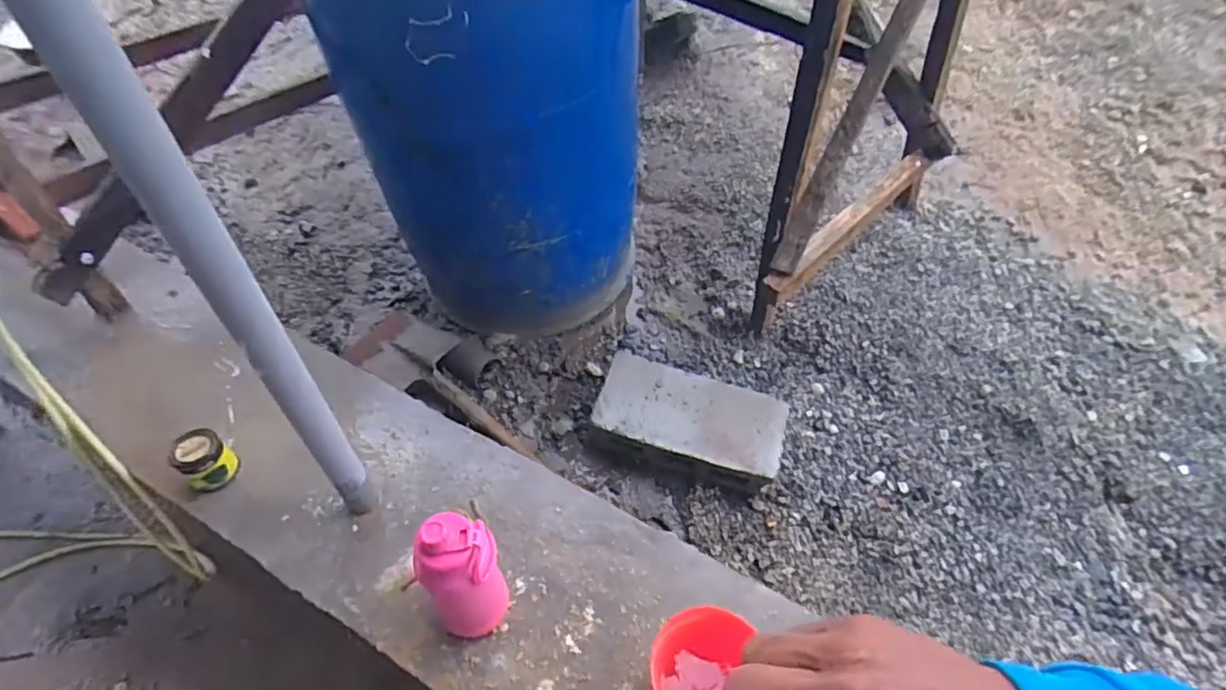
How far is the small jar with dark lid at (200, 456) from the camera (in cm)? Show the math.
Opposite edges: (181, 434), (226, 486)
True span ~ 10.9 cm
Span in pixels = sqrt((226 - 181)**2 + (486 - 434)**2) = 69 px
Focal length ~ 610 px
Distance from the camera = focal length * true span / span in pixels = 610 * 10.9 / 69 = 96.4 cm
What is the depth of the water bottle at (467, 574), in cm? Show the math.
Opposite edges: (460, 513), (461, 638)
True span ~ 15.7 cm
Span in pixels = sqrt((461 - 460)**2 + (638 - 513)**2) = 125 px
Distance from the camera = focal length * true span / span in pixels = 610 * 15.7 / 125 = 76.6 cm
